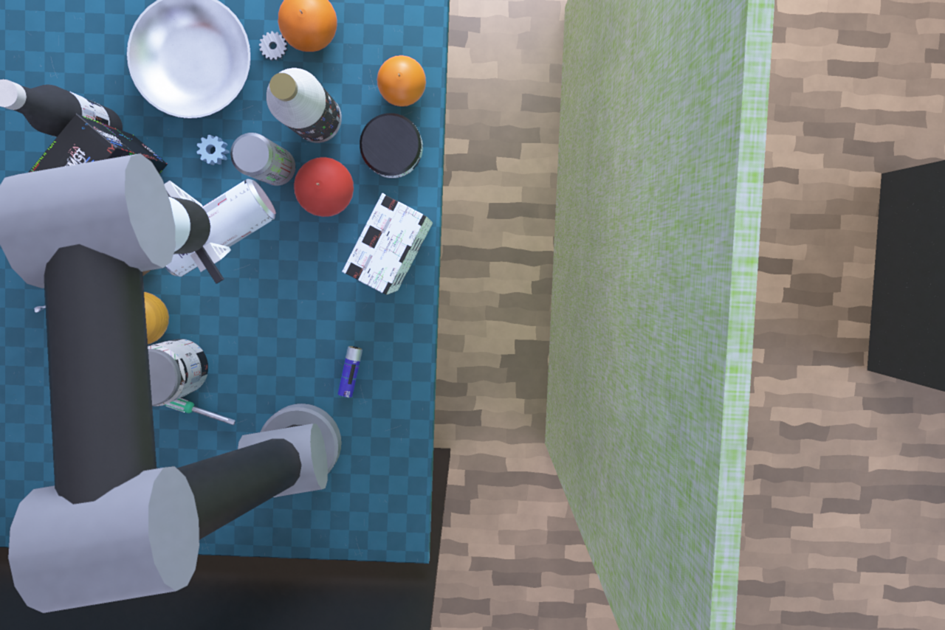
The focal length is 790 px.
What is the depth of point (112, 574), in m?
0.518
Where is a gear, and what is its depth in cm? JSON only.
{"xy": [268, 43], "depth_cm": 109.3}
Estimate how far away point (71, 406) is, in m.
0.540
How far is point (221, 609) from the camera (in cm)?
104.7
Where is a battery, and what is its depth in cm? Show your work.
Location: (350, 371)
Endpoints: (344, 396), (355, 347)
Apparent size = sqrt((355 - 344)^2 + (396 - 347)^2) = 50 px
True size: about 7.2 cm
Distance = focal length * true size / apparent size = 790 * 7.2 / 50 = 113.8 cm
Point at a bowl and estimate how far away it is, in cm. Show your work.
Location: (188, 56)
Endpoints: (128, 59), (249, 59)
Apparent size = 249 - 128 = 121 px
True size: about 16.4 cm
Distance = focal length * true size / apparent size = 790 * 16.4 / 121 = 107.1 cm
